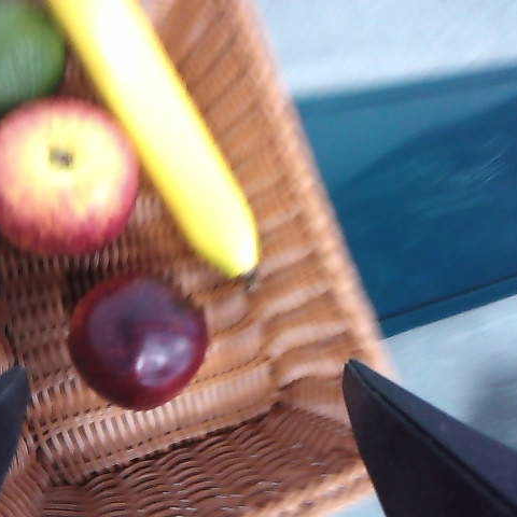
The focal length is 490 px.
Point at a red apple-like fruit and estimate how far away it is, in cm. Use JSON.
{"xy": [58, 162], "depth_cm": 19.9}
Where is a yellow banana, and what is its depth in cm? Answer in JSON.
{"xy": [113, 38], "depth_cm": 22.9}
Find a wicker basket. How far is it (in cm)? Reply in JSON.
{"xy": [252, 441], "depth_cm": 24.3}
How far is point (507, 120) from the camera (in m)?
0.354
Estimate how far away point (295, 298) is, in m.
0.249
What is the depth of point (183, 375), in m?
0.202
